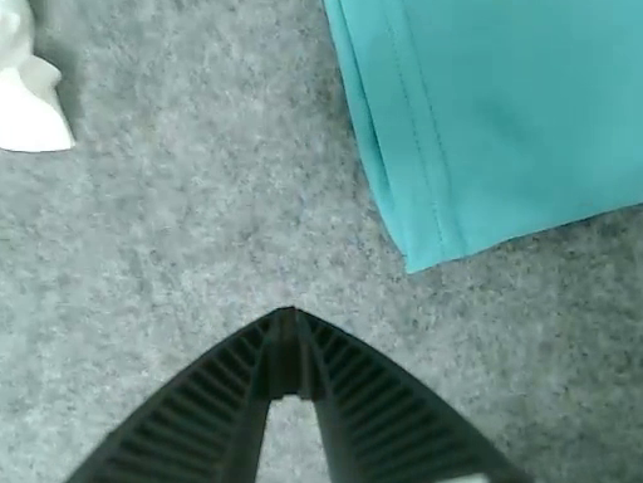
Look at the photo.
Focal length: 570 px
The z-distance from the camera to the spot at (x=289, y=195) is 19.5 centimeters.
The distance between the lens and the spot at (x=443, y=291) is 19.7 centimeters.
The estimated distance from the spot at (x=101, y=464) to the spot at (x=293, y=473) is 14.0 centimeters.
